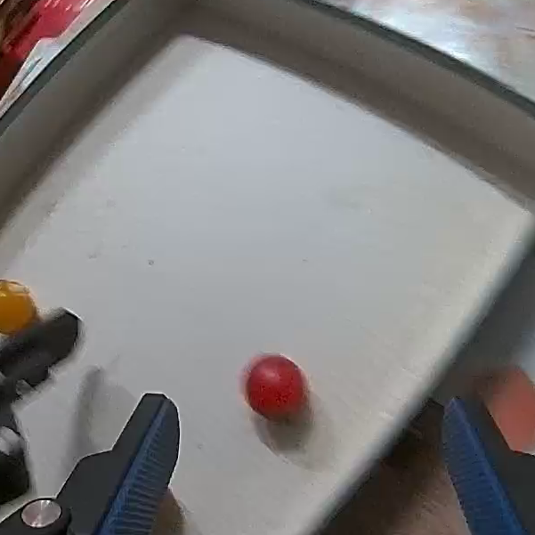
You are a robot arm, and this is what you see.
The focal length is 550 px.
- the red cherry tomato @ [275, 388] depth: 16.4 cm
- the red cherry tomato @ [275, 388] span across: 1.9 cm
